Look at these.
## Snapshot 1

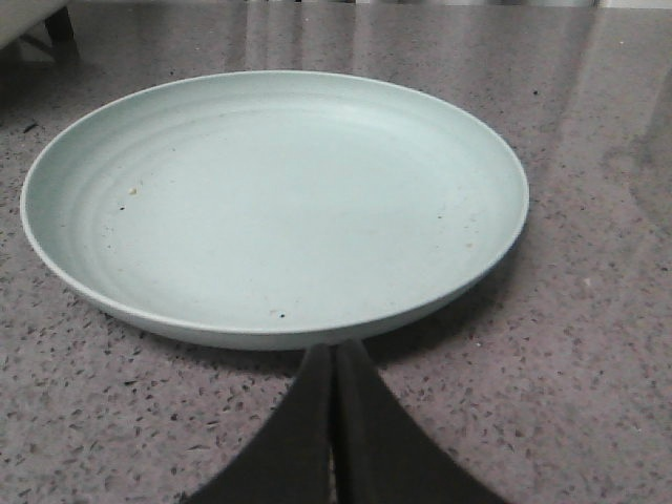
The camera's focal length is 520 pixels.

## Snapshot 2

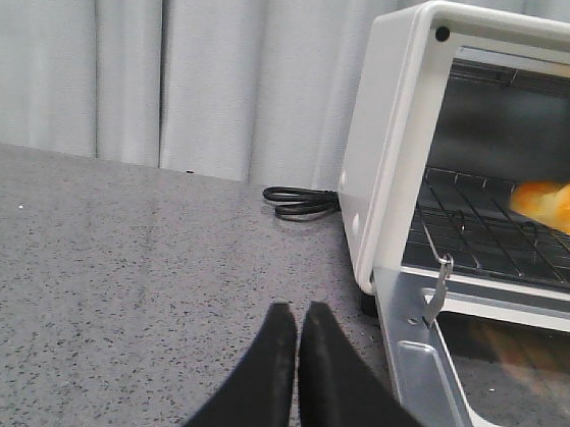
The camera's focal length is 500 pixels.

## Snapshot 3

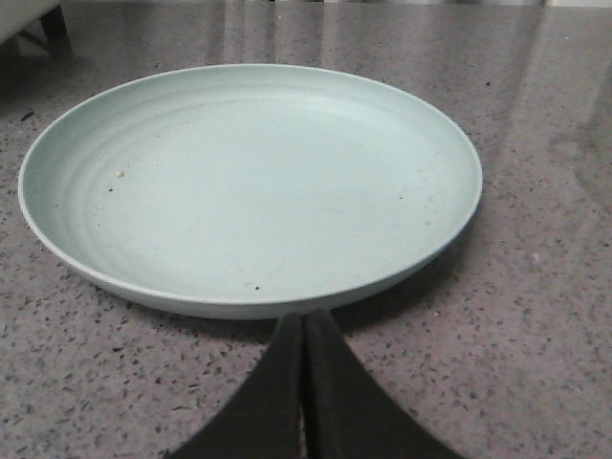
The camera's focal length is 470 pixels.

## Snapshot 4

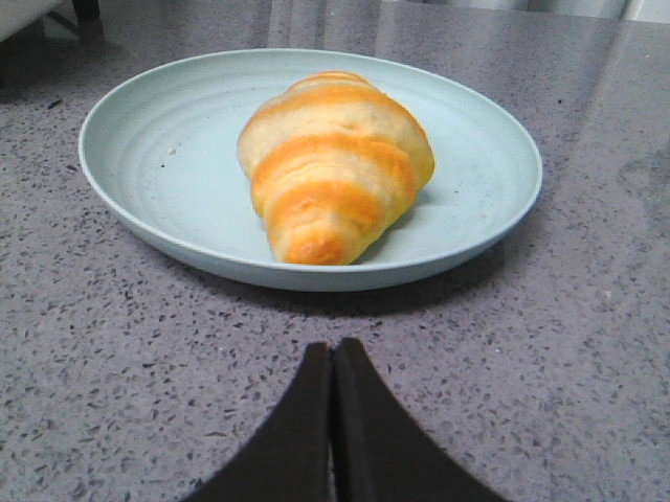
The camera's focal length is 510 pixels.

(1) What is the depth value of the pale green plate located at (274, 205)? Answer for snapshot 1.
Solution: 233 millimeters.
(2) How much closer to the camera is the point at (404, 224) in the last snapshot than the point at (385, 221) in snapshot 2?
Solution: 79 millimeters.
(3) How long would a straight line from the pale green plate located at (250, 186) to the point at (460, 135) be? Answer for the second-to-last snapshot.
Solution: 108 millimeters.
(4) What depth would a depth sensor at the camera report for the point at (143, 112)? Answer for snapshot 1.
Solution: 266 millimeters.
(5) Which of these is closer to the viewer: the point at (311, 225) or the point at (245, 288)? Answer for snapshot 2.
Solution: The point at (245, 288).
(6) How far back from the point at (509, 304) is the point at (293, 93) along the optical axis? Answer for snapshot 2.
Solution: 269 millimeters.
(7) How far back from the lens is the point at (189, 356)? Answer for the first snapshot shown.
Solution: 169 millimeters.
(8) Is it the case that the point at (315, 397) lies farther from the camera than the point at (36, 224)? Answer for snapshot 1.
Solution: No.
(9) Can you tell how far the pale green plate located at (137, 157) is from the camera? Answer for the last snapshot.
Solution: 240 millimeters.
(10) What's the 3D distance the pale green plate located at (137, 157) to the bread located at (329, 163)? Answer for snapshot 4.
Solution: 103 millimeters.
